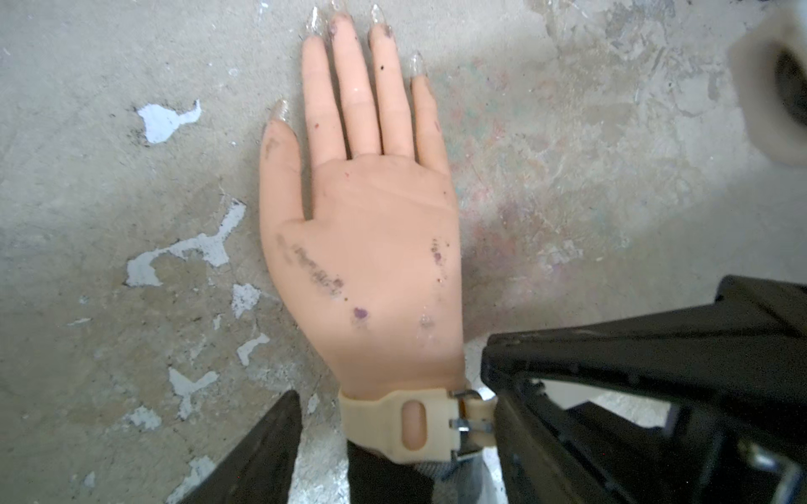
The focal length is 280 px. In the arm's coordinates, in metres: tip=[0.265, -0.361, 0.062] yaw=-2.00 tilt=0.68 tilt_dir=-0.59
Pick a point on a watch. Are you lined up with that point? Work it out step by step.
Watch: at (393, 419)
Going straight down, the gripper lands at: (399, 405)
Offset right in the picture ≈ -0.002 m
Offset up in the picture ≈ -0.004 m
Picture right, in the arm's axes = (cos(yaw), sin(yaw)) = (cos(-2.00), sin(-2.00)) = (-0.416, -0.909)
Picture up, in the arm's axes = (-sin(yaw), cos(yaw)) = (0.909, -0.416)
Move = offset right × picture right + offset up × picture up = -0.002 × (-0.416, -0.909) + (-0.004) × (0.909, -0.416) = (-0.003, 0.003) m
Target = tip + move = (0.265, -0.361) + (-0.003, 0.003) = (0.262, -0.358) m
Distance to move = √((-0.003)² + 0.003²) = 0.004 m
Lined up (within 0.02 m)? 0.004 < 0.02, so yes
